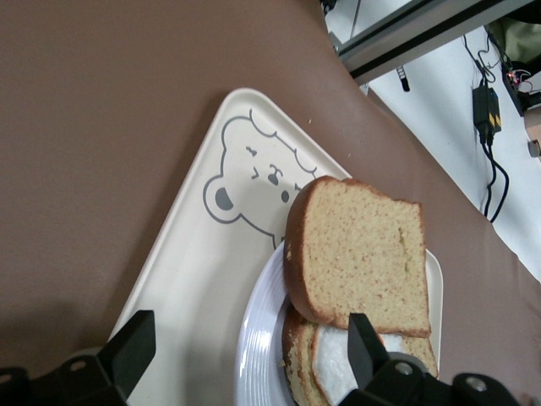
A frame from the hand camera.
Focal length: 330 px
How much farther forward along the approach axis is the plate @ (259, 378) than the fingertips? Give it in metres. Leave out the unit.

0.033

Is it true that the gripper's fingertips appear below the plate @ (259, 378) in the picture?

No.

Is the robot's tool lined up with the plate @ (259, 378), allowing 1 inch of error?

No.

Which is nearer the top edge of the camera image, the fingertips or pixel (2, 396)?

The fingertips.

